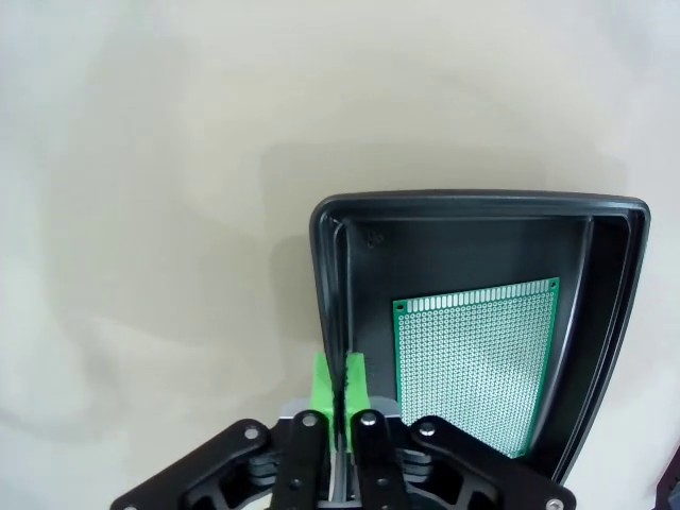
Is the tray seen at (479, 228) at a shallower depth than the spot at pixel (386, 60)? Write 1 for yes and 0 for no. 0
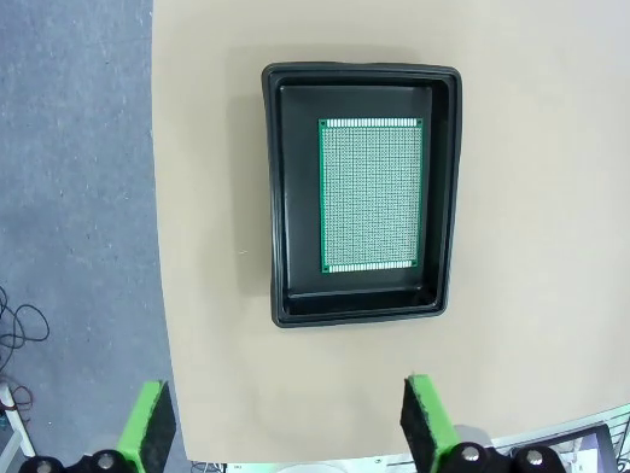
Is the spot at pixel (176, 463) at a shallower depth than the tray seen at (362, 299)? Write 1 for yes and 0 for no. 0
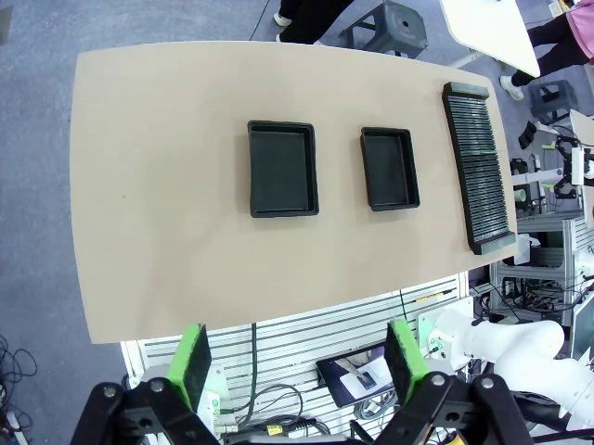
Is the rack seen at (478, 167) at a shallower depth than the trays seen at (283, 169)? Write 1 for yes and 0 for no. 0
